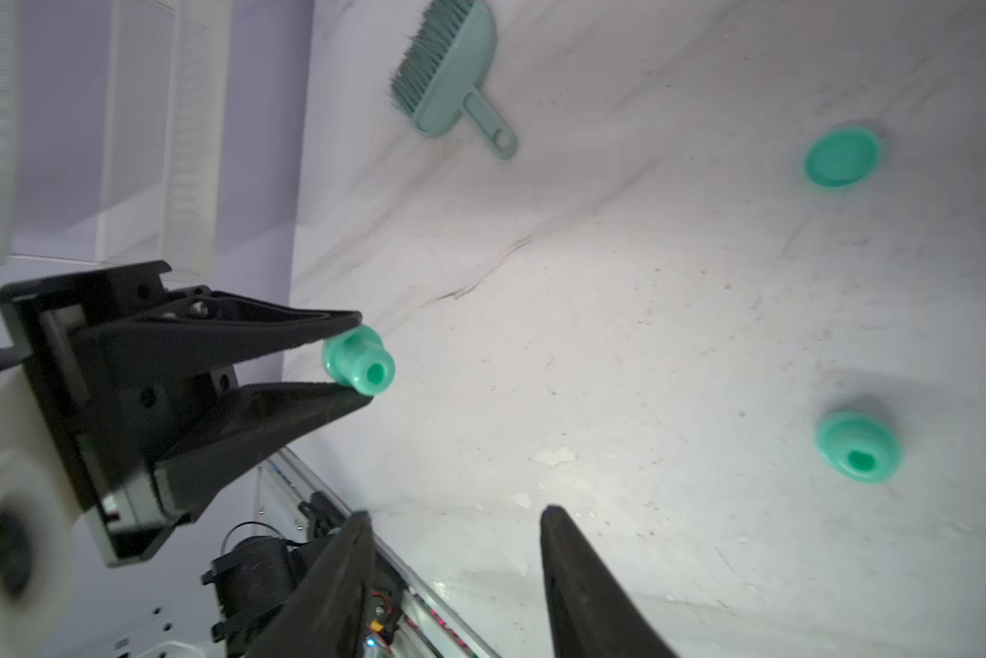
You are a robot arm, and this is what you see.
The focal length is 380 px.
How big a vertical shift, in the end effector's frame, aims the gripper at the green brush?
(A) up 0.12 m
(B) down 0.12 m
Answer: A
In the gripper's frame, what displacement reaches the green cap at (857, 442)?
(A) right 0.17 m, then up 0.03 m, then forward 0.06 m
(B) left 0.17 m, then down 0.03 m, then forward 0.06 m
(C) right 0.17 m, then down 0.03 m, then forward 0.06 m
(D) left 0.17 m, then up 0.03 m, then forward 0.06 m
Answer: C
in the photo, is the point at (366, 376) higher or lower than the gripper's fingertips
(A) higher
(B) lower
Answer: A
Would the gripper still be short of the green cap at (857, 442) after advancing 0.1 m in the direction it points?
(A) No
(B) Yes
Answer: A
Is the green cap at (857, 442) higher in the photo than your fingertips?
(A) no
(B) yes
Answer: B
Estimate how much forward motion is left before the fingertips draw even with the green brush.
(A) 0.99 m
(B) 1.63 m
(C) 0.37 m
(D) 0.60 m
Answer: C
